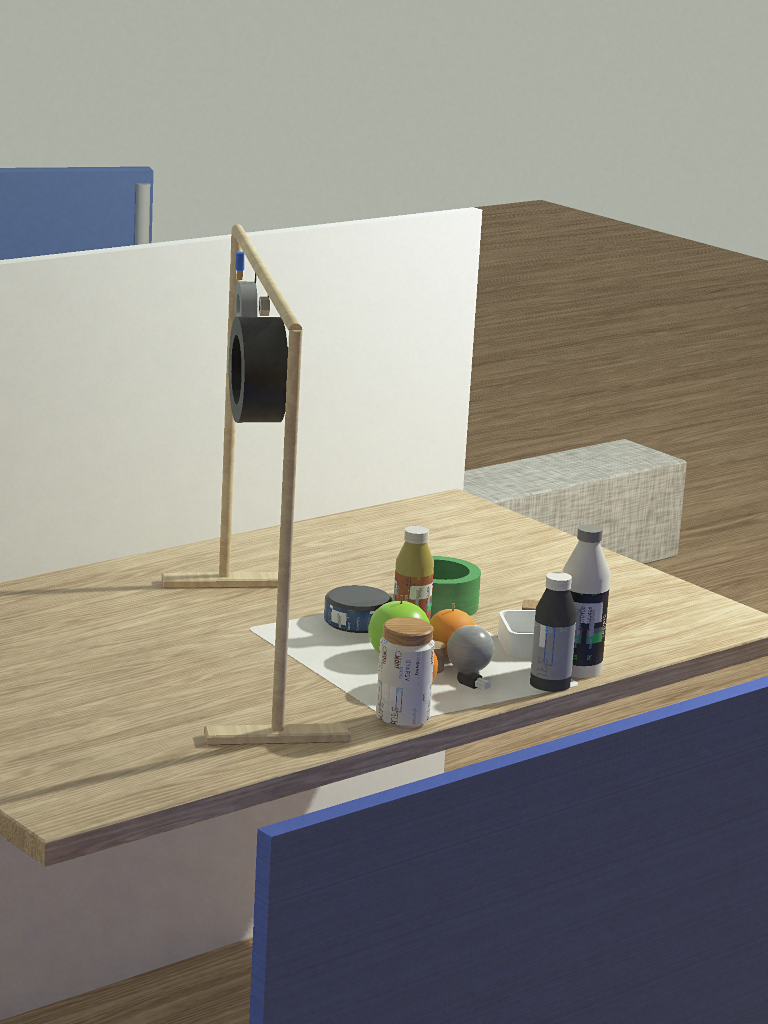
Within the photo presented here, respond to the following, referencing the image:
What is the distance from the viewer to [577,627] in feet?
9.67

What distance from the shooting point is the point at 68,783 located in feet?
8.55

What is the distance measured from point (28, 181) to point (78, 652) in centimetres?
195.7

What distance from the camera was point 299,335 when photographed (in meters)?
2.60

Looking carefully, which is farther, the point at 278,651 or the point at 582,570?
the point at 582,570

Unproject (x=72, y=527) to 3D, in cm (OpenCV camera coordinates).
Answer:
(-40.5, 2.0, 322.1)

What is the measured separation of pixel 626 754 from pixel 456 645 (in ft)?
1.77

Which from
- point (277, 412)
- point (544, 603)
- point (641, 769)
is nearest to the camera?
point (641, 769)

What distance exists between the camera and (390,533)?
11.292 feet

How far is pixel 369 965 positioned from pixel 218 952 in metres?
1.36

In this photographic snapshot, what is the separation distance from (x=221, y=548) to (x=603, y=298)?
466.2 cm

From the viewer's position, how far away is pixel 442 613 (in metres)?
3.00

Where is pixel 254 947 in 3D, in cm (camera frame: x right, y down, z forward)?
(-11.5, 38.6, 219.3)

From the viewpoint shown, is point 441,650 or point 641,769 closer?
point 641,769

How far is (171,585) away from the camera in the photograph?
318.1 cm

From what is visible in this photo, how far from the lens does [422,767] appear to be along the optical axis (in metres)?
3.77

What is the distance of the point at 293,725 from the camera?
9.034 ft
